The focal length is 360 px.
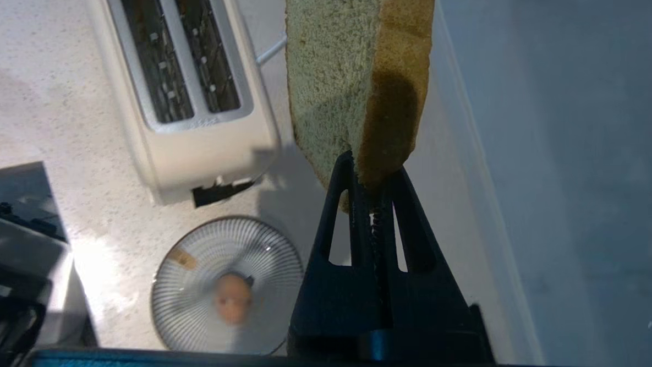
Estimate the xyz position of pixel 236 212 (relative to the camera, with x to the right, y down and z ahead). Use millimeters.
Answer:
(-107, 35, 432)

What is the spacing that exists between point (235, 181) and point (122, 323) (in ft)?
0.722

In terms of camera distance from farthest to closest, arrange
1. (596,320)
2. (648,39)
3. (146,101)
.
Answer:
(596,320), (648,39), (146,101)

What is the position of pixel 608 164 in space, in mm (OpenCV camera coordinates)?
(369, -25, 453)

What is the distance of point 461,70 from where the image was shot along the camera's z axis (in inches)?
23.97

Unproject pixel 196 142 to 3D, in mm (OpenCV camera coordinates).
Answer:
(-104, -32, 286)

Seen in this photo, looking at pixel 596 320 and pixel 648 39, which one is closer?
pixel 648 39

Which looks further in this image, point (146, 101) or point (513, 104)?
point (513, 104)

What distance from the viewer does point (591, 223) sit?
485 millimetres

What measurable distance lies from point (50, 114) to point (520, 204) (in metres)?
0.649

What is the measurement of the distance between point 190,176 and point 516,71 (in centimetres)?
50.1

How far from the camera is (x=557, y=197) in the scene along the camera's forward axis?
0.520 metres

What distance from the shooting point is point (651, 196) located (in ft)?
1.374

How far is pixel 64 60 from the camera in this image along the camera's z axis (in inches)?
15.41

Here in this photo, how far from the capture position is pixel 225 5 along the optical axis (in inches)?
11.46

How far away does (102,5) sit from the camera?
272 mm

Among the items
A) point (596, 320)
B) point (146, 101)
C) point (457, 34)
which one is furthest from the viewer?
point (457, 34)

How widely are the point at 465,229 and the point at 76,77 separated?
57.4cm

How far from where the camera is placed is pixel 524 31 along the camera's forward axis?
51.2 centimetres

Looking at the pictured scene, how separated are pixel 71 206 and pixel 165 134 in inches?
7.52

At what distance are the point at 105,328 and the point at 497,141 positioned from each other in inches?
23.98

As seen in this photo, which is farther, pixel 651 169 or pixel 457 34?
pixel 457 34

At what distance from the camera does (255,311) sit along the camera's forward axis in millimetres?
410
